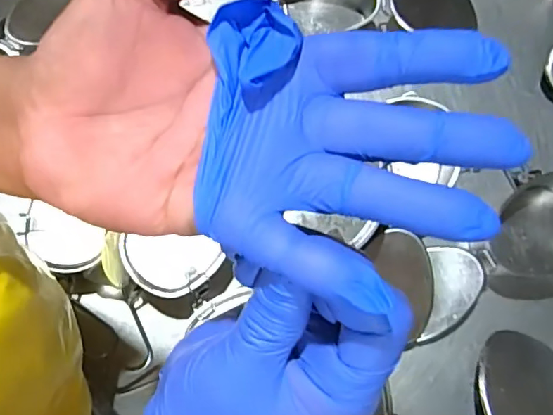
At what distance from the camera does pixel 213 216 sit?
191 mm

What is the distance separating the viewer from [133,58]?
20.1 centimetres

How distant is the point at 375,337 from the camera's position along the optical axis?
195 millimetres

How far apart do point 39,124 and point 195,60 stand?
7.0 cm

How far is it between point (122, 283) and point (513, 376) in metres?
0.49

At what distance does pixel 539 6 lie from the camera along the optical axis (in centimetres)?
85.0

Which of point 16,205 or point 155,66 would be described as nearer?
point 155,66

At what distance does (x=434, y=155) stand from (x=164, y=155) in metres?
0.10

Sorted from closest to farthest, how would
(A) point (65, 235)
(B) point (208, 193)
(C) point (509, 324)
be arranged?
(B) point (208, 193) → (A) point (65, 235) → (C) point (509, 324)

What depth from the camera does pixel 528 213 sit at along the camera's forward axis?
75.5 cm

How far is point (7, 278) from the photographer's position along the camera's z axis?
0.34 m

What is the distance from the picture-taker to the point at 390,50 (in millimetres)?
200

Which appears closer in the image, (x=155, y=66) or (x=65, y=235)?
(x=155, y=66)

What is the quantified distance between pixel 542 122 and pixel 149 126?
0.71 meters

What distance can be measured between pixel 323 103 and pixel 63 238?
19.93 inches

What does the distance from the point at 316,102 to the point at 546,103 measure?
2.292 ft

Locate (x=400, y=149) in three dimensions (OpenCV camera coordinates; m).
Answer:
(0.045, -0.022, 0.200)

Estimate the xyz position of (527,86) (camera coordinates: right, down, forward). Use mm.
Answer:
(355, -175, 796)

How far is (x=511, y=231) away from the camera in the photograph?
0.74 meters

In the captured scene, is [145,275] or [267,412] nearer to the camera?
[267,412]

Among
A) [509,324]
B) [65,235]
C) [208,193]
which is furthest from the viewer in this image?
[509,324]

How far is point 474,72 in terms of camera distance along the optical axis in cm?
19.8

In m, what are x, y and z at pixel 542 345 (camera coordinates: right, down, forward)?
(0.334, 0.175, 0.707)
